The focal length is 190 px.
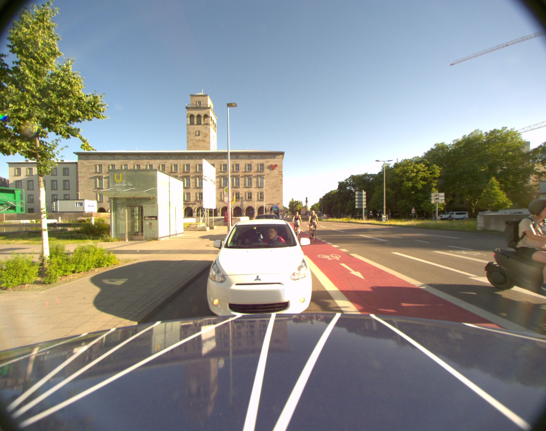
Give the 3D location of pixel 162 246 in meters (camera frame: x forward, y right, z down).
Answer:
(10.09, -5.89, 1.52)

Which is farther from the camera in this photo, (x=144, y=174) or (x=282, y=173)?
(x=282, y=173)

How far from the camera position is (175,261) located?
683 centimetres

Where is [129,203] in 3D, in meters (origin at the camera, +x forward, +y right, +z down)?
(11.28, -8.51, -0.84)

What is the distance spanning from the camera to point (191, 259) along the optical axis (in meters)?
7.08

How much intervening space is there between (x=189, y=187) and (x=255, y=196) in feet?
63.4

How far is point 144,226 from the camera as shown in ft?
37.2

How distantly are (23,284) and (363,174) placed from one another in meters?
81.5

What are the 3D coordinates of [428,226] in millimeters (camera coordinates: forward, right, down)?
(16503, 13265, 745)

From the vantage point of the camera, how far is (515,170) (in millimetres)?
50478

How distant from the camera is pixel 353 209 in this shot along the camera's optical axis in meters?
72.7

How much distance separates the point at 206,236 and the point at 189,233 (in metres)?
2.47

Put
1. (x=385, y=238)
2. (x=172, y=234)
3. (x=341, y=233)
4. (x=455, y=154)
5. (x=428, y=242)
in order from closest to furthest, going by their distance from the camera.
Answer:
(x=428, y=242)
(x=385, y=238)
(x=172, y=234)
(x=341, y=233)
(x=455, y=154)

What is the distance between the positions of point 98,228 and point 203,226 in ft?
28.3

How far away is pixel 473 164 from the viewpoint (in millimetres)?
51179

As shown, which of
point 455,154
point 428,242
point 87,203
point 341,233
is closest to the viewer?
point 428,242

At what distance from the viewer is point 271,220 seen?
12732 mm

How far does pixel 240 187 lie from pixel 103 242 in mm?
45979

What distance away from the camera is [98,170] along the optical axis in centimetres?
5493

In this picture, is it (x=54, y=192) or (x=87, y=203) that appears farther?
(x=54, y=192)

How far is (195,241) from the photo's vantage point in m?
11.9

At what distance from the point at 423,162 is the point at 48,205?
109455 mm
